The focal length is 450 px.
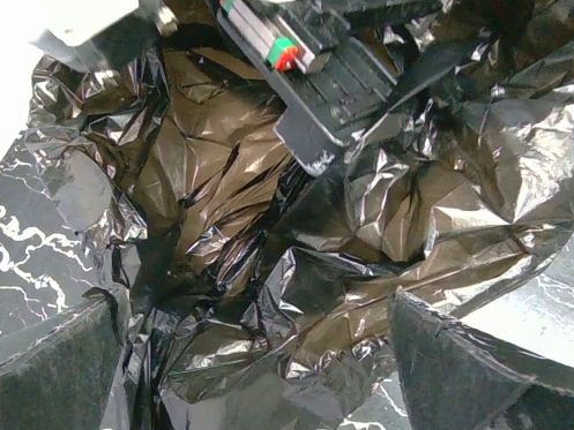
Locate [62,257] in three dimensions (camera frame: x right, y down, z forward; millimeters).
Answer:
(-267, 51, 518)

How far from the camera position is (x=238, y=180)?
261 millimetres

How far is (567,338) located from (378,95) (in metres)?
0.365

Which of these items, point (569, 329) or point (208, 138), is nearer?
point (208, 138)

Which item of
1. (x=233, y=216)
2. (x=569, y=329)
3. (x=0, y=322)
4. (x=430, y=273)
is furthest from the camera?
(x=0, y=322)

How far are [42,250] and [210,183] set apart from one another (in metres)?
0.372

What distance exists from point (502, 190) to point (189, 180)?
0.164 m

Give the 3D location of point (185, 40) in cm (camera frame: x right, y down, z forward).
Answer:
(-5.8, -9.9, 25.8)

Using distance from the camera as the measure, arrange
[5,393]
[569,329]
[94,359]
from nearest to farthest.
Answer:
[5,393]
[94,359]
[569,329]

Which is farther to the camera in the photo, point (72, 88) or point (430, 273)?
point (72, 88)

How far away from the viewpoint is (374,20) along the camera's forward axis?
0.154m

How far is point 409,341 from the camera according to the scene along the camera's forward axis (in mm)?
125

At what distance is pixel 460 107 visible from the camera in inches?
6.94

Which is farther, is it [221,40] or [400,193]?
[221,40]

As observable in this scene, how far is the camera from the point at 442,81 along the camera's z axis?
178mm

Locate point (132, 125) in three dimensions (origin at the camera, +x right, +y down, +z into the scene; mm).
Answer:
(-75, -44, 217)

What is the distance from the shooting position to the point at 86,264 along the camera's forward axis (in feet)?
1.671

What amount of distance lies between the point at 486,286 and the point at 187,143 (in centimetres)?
17.5

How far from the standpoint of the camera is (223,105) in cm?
26.4

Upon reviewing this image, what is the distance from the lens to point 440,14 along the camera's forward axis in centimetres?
20.0

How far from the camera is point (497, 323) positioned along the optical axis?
0.417m

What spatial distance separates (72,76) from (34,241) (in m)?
0.422
